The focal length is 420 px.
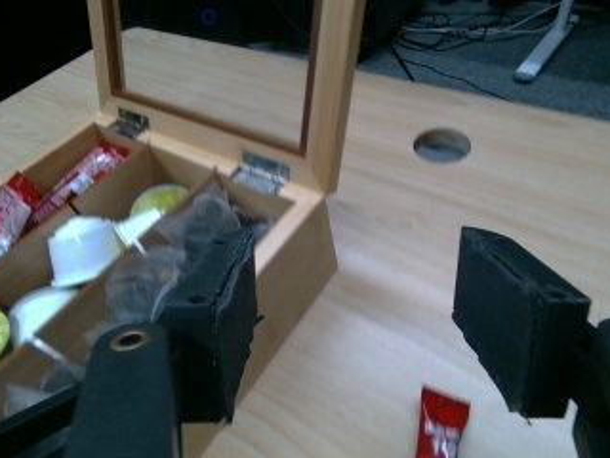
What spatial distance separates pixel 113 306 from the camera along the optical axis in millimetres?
229

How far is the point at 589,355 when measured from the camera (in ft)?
0.212

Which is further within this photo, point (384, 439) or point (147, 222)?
point (147, 222)

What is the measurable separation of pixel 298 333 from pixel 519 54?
1763 millimetres

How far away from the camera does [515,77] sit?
150.3 centimetres

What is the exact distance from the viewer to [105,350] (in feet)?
0.211

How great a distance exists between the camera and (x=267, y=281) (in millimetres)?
225

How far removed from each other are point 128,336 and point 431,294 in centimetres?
23.1

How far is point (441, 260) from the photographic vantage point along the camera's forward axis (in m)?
0.285

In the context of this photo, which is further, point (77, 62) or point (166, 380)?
point (77, 62)

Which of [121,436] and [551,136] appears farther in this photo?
[551,136]

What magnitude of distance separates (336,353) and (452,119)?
252 millimetres

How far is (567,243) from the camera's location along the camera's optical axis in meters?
0.276

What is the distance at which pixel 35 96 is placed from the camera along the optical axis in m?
0.559

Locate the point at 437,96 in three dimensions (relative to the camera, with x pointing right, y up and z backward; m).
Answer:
(0.134, 0.134, -0.412)

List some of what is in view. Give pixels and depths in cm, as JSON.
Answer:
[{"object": "sachet", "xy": [441, 422], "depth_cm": 20.7}]

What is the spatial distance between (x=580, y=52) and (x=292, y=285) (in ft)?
6.020

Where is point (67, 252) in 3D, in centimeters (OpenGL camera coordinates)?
(-14.2, -1.4, -25.4)
